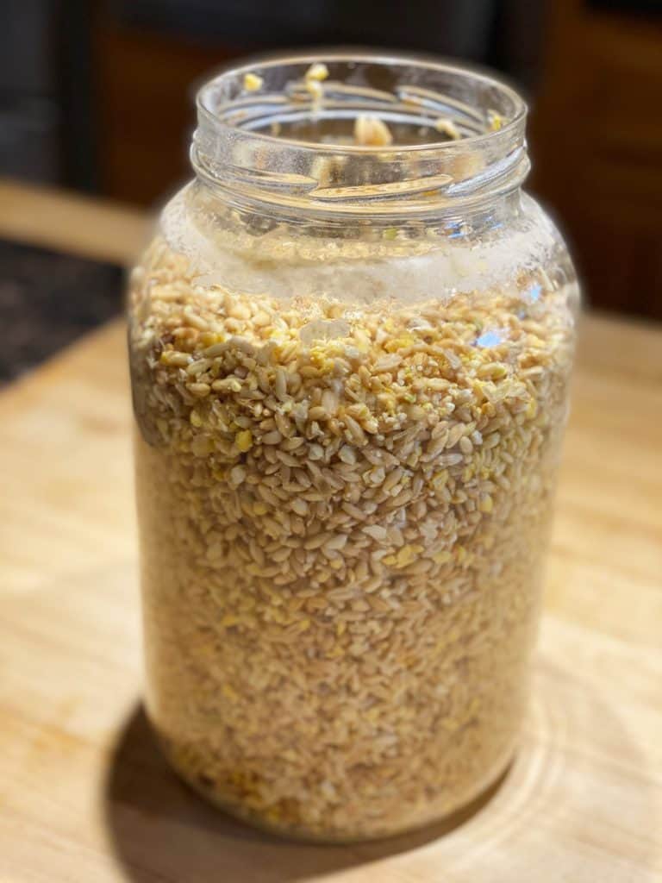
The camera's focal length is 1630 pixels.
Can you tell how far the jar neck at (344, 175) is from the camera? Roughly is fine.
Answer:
approximately 47 cm
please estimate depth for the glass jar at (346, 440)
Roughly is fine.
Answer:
approximately 46 cm
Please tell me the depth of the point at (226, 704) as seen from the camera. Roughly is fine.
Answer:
approximately 52 cm
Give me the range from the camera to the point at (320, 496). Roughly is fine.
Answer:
approximately 47 cm
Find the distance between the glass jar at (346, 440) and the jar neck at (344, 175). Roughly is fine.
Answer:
approximately 8 cm
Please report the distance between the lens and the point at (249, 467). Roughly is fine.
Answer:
approximately 48 cm
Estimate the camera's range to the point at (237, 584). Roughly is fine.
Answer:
approximately 50 cm
